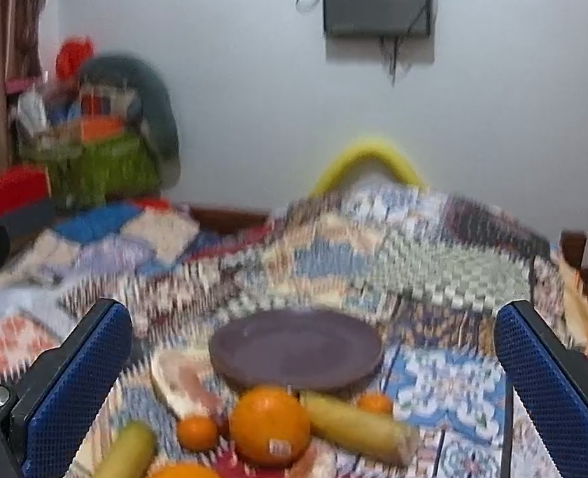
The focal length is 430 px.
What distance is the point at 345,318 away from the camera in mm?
535

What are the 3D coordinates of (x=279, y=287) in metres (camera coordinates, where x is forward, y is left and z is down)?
(0.648, 0.022, 0.073)

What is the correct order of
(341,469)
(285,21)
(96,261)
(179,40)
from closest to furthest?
1. (341,469)
2. (96,261)
3. (285,21)
4. (179,40)

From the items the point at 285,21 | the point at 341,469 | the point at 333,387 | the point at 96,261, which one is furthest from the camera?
the point at 285,21

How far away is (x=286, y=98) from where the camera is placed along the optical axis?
166.3 centimetres

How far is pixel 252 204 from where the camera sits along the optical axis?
190.8cm

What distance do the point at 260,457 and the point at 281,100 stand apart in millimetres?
1535

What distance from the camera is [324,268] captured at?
0.706 meters

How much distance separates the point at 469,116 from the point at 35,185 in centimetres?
149.9

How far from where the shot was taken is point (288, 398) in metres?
0.347

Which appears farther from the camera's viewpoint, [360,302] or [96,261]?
[96,261]

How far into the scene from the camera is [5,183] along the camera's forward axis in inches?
41.55

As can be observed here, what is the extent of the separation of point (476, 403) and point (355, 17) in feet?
4.491

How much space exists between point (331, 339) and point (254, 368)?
10.1cm

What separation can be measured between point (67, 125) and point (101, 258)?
0.846m

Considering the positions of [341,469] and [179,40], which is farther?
[179,40]

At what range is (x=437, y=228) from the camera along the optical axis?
76.3 centimetres

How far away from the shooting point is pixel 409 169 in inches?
63.23

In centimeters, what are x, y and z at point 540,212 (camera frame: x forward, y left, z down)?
(151.2, -96.5, -8.0)

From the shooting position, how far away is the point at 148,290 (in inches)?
23.48

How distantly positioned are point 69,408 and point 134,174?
186.6 centimetres

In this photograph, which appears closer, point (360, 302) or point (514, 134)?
point (360, 302)

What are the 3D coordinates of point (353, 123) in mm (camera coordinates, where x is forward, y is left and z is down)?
(1617, -227, -443)
